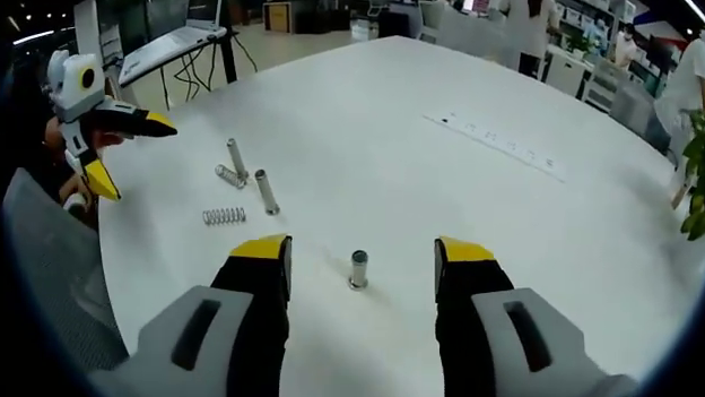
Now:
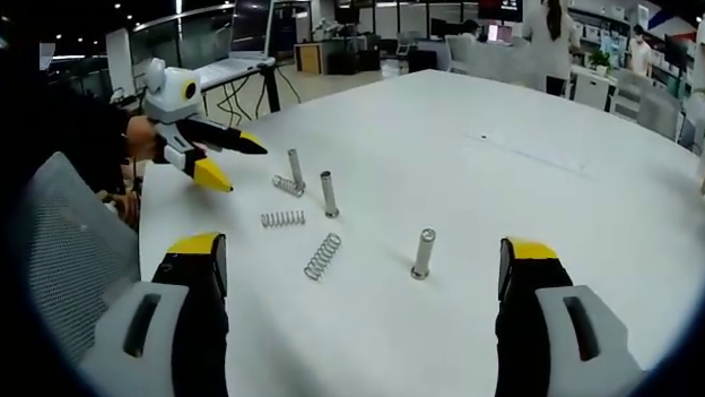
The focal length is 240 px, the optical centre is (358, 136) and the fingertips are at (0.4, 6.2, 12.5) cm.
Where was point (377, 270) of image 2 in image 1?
[314, 278]
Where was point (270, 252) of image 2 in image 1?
[211, 254]
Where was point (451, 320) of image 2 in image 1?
[388, 335]
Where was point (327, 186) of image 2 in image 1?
[263, 185]
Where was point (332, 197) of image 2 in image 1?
[270, 195]
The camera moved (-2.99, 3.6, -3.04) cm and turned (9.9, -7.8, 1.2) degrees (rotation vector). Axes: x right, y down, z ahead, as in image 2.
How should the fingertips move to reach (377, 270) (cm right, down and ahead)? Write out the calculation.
Same point in image 1: (314, 278)
Lens distortion: too large to triangulate
Depth by eye ≈ 19.8 cm
Right of the camera ≈ 1.8 cm
Down from the camera ≈ 12.5 cm
From the fingertips = (right, down, depth) − fingertips = (1.8, 12.5, 19.8) − (0.4, 6.2, 12.5) = (1.4, 6.3, 7.3) cm
Would closing now pinch that exact spot? no
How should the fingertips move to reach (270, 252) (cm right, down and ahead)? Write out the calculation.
Same point in image 1: (211, 254)
Lens distortion: too large to triangulate
Depth by eye ≈ 21.8 cm
Right of the camera ≈ -9.2 cm
Down from the camera ≈ 12.2 cm
From the fingertips = (right, down, depth) − fingertips = (-9.2, 12.2, 21.8) − (0.4, 6.2, 12.5) = (-9.6, 6.0, 9.3) cm
Would closing now pinch that exact spot? no
